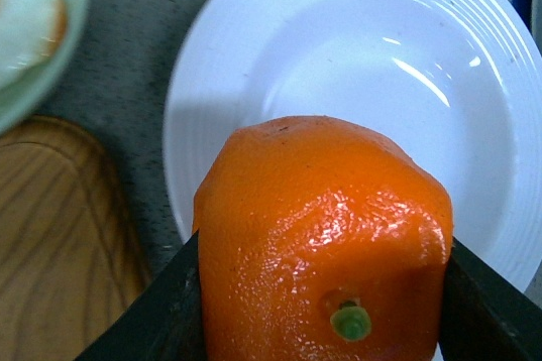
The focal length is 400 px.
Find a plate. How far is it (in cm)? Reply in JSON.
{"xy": [363, 24], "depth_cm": 20.8}
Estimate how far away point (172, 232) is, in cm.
19.0
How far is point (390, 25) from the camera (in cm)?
21.0
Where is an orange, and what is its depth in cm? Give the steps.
Position in the image: (325, 229)
Edge pixels: (199, 258), (448, 258)
Apparent size = 448 - 199 = 249 px
Physical size: about 5.1 cm
Distance from the camera = focal length * physical size / apparent size = 400 * 5.1 / 249 = 8.2 cm
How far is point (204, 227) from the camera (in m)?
0.081
